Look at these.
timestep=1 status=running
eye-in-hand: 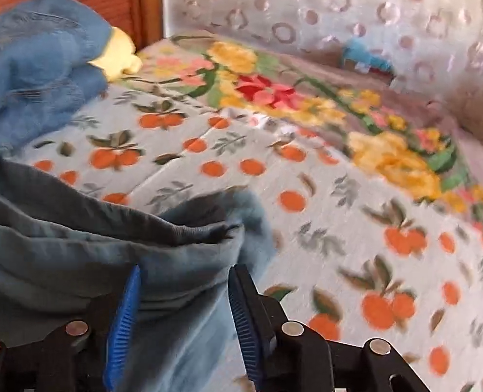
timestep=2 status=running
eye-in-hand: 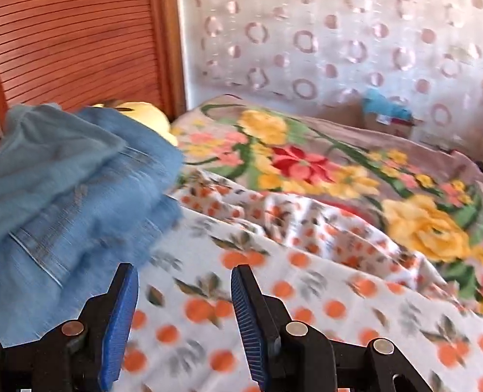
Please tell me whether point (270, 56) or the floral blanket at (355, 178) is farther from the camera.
point (270, 56)
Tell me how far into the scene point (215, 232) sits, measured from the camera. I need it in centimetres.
around 32.0 centimetres
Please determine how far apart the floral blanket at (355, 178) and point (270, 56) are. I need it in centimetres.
around 123.0 centimetres
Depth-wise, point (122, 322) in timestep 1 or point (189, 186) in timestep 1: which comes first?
point (122, 322) in timestep 1
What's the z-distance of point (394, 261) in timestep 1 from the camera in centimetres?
around 19.1 centimetres
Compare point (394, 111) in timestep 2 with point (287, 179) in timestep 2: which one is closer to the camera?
point (287, 179) in timestep 2
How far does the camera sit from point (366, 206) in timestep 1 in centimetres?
around 22.5 centimetres
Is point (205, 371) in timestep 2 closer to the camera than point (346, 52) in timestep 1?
yes
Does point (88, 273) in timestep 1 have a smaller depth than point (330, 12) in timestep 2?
yes
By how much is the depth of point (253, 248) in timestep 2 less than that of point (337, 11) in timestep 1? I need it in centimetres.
116.9 centimetres
